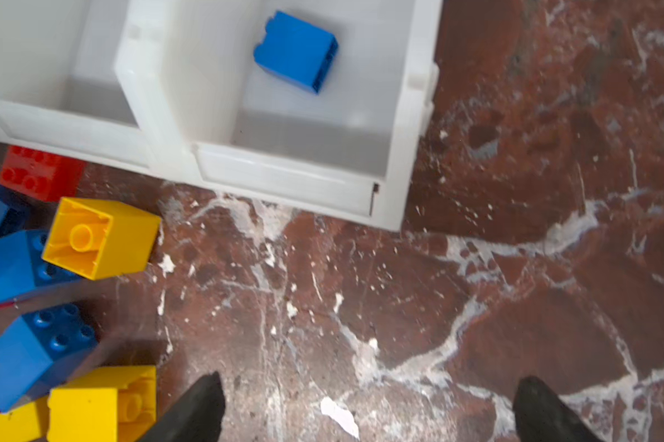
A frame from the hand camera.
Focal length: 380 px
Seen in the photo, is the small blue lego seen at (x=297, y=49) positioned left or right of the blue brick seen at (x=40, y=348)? Right
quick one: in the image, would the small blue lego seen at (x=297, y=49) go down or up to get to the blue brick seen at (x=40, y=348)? Down
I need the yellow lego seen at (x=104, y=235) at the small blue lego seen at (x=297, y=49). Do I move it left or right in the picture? Right
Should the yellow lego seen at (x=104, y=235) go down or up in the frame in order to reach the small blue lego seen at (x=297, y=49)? Up
